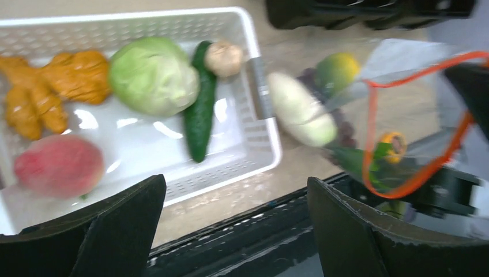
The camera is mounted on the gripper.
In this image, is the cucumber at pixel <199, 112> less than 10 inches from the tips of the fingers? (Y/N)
Y
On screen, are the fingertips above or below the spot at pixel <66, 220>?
In the picture, the fingertips are above the spot at pixel <66, 220>.
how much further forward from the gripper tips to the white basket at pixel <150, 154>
0.133 meters ahead.
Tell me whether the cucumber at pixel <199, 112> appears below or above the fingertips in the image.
The cucumber at pixel <199, 112> appears above the fingertips in the image.
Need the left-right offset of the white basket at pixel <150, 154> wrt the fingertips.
I'd say 0.128 meters to the left.
